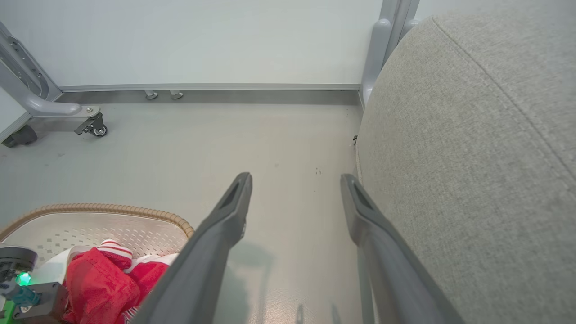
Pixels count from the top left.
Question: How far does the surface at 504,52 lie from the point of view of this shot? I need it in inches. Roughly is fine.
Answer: 6

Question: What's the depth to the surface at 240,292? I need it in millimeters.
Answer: 340

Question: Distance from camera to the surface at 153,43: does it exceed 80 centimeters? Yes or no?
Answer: No.

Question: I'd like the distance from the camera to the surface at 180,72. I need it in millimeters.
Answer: 577

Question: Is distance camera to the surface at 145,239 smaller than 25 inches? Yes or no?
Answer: Yes.

